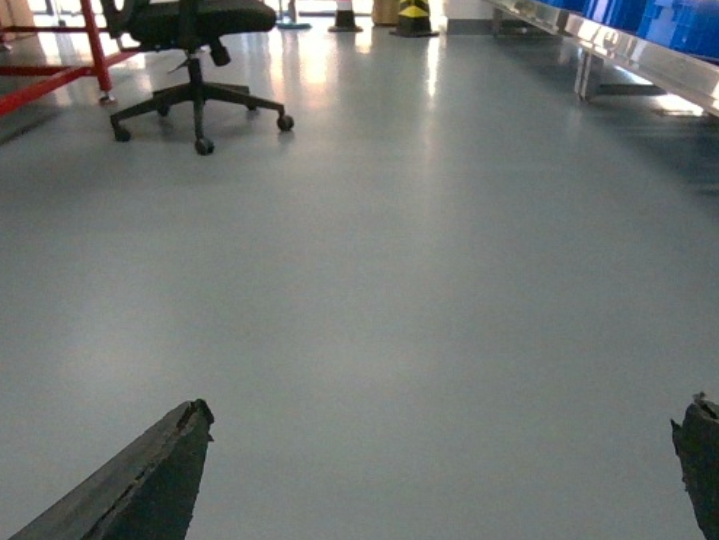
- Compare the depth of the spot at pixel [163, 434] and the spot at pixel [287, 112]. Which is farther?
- the spot at pixel [287, 112]
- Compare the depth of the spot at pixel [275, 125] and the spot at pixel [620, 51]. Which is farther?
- the spot at pixel [275, 125]
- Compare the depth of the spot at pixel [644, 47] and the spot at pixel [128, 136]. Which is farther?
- the spot at pixel [128, 136]
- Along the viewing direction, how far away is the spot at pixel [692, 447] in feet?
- ~0.3 ft
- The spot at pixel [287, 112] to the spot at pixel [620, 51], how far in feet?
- ~4.4 ft
